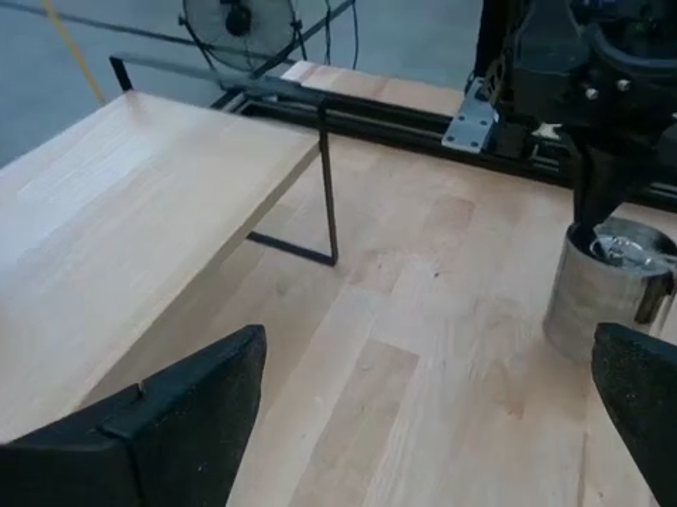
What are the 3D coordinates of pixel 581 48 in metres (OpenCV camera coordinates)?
(0.141, -0.119, 0.251)

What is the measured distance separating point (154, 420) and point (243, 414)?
30 millimetres

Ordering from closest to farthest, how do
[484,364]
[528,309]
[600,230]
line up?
1. [600,230]
2. [484,364]
3. [528,309]

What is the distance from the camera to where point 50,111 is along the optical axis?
95.66 inches

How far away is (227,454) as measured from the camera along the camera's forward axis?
0.290 ft

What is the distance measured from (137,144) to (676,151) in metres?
0.368

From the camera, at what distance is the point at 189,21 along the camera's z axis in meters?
2.393

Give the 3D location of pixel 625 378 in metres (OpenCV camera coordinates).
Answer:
(0.058, 0.025, 0.086)

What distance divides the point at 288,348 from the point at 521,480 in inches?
8.37

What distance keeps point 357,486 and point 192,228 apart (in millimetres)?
211

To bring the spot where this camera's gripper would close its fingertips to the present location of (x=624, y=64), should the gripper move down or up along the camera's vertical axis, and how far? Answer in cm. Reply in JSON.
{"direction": "up", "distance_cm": 12.4}

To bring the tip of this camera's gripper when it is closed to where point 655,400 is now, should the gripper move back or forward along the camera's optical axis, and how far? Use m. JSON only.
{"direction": "back", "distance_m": 0.031}

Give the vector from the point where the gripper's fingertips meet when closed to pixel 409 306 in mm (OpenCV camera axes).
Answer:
(47, 30, 319)

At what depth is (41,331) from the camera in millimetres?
252

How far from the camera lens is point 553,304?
0.371m

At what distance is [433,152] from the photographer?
1.924 feet

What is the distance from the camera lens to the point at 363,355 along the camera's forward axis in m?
0.395

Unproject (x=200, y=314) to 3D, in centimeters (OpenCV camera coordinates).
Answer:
(-12.7, 5.7, 43.9)

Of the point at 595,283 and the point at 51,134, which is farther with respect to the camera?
the point at 51,134

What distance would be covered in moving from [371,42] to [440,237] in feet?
8.620

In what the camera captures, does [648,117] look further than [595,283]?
No

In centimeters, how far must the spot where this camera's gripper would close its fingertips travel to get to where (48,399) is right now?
20.0

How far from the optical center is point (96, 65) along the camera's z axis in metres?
2.805

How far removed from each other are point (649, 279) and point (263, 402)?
12.03 inches

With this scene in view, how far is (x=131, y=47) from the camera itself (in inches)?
116.71

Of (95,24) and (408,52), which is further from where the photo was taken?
(95,24)

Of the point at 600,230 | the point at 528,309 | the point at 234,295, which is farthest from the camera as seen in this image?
the point at 234,295
